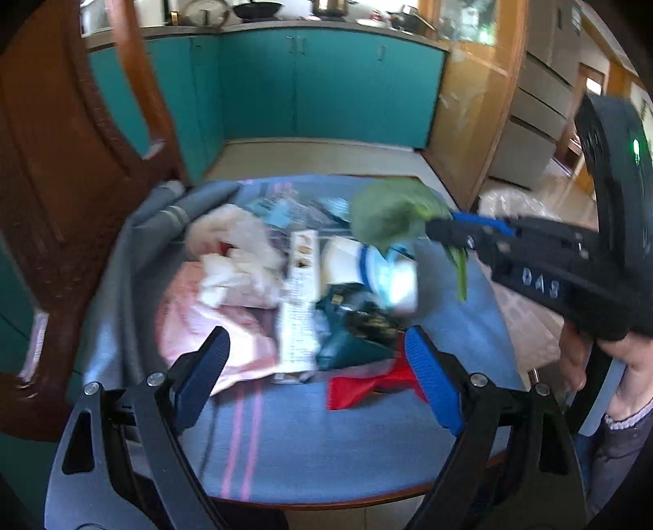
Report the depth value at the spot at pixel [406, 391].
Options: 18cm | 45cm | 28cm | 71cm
18cm
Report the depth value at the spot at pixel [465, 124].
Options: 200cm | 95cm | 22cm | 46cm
95cm
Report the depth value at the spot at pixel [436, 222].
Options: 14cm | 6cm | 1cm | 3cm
14cm
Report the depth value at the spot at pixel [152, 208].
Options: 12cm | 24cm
24cm
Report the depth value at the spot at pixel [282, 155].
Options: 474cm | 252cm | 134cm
134cm
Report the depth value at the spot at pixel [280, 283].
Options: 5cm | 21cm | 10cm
21cm
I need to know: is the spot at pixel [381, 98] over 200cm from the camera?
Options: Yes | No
No
